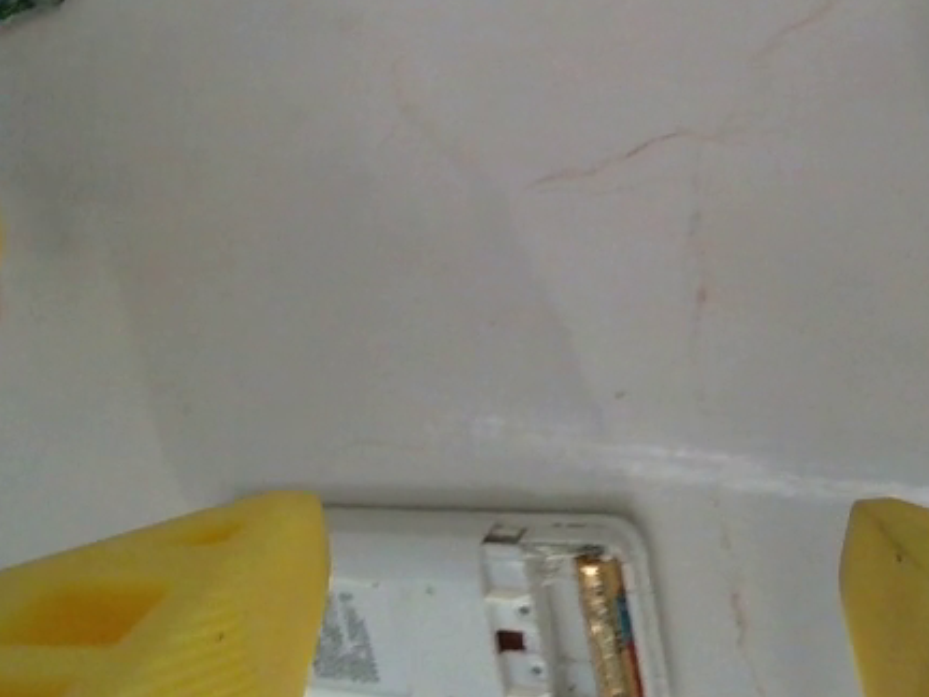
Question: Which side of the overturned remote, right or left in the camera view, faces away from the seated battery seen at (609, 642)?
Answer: left

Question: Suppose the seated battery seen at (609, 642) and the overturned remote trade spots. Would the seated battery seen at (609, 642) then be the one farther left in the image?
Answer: yes

